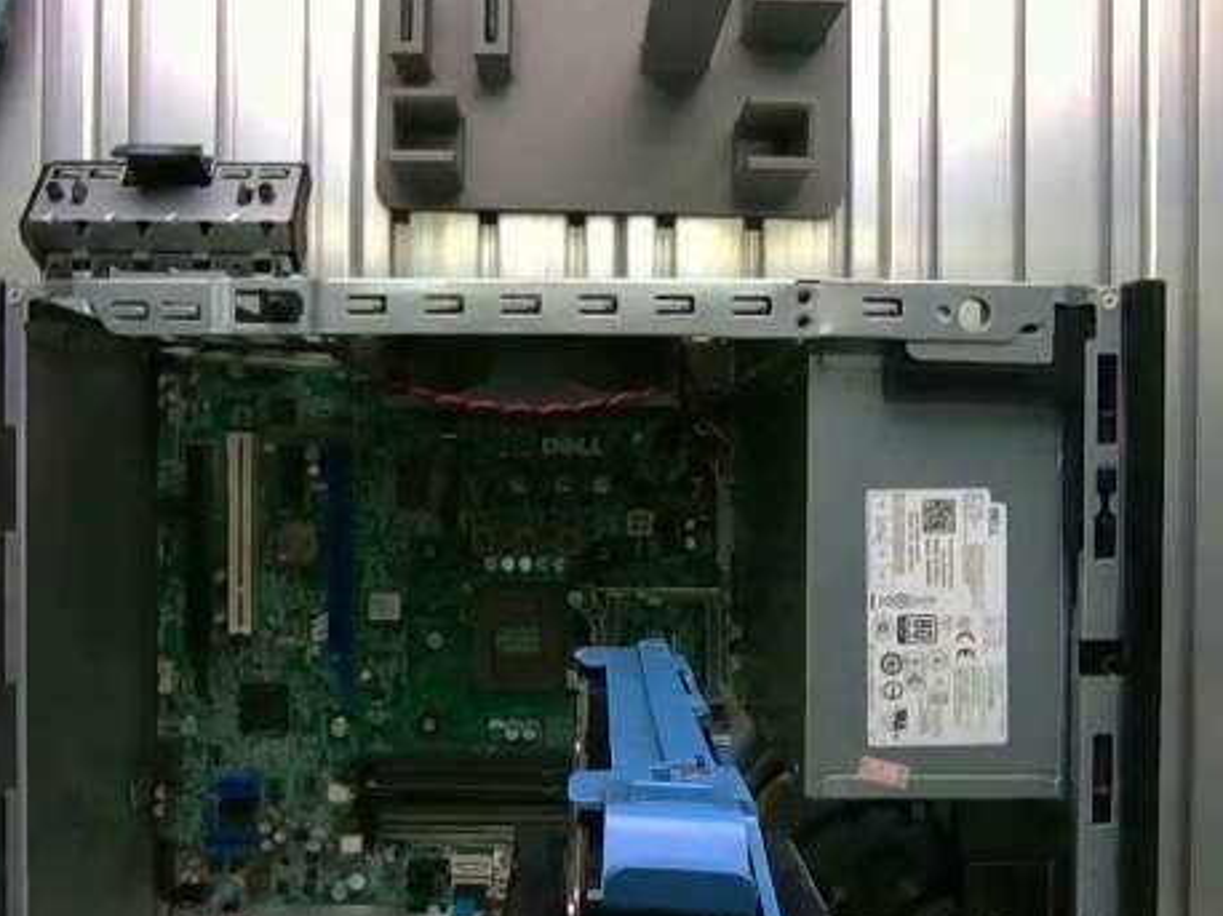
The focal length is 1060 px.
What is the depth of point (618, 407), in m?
0.440
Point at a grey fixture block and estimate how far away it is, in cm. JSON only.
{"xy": [612, 9], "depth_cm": 46.6}
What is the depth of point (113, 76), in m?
0.473
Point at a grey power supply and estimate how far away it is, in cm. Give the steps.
Pixel: (935, 644)
Edge pixels: (914, 364), (914, 794)
Apparent size = 794 - 364 = 430 px
Physical size ≈ 12.9 cm
Depth = focal length × physical size / apparent size = 1060 × 12.9 / 430 = 31.8 cm
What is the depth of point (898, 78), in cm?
47.6
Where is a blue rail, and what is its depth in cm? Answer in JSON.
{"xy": [666, 850], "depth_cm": 12.0}
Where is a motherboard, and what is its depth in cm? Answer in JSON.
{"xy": [439, 596], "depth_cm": 45.5}
